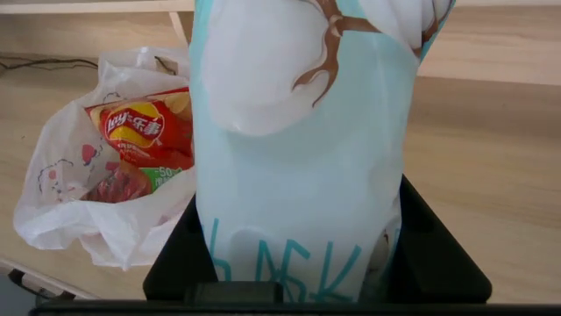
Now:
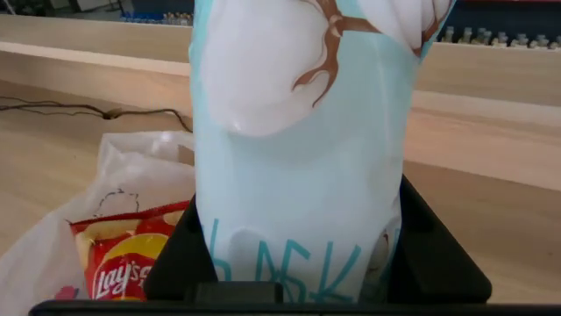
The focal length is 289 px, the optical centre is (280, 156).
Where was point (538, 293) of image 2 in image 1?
[420, 138]
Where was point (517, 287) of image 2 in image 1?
[407, 137]
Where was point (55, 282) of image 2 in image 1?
[73, 138]
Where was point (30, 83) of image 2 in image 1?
[32, 48]
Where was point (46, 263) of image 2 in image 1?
[66, 127]
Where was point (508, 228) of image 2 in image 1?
[412, 104]
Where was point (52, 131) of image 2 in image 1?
[57, 81]
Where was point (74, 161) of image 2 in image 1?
[79, 98]
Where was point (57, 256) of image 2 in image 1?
[72, 124]
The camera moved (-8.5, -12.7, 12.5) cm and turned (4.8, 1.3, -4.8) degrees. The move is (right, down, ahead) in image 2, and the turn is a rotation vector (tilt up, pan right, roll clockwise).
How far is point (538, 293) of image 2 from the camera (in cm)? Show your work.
Same point in image 1: (420, 138)
Lens distortion: small
With the camera's turn undone = (420, 138) rotated by (-4.8, -1.3, 4.8) degrees = (412, 174)
Disparity in x = 412 - 538 = -126 px
Pixels from centre = 412 - 280 = 132 px
Depth = (focal length × move right - pixels from centre × move ahead) / disparity = (289 × (-8.5) - 132 × 12.5) / (-126) = (-2456.5 - 1650) / (-126) = -4106.5 / (-126) = 32.6 cm
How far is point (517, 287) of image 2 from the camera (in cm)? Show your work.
Same point in image 1: (407, 137)
Lens distortion: small
With the camera's turn undone = (407, 137) rotated by (-4.8, -1.3, 4.8) degrees = (399, 172)
Disparity in x = 399 - 517 = -118 px
Pixels from centre = 399 - 280 = 119 px
Depth = (focal length × move right - pixels from centre × move ahead) / disparity = (289 × (-8.5) - 119 × 12.5) / (-118) = (-2456.5 - 1487.5) / (-118) = -3944 / (-118) = 33.4 cm
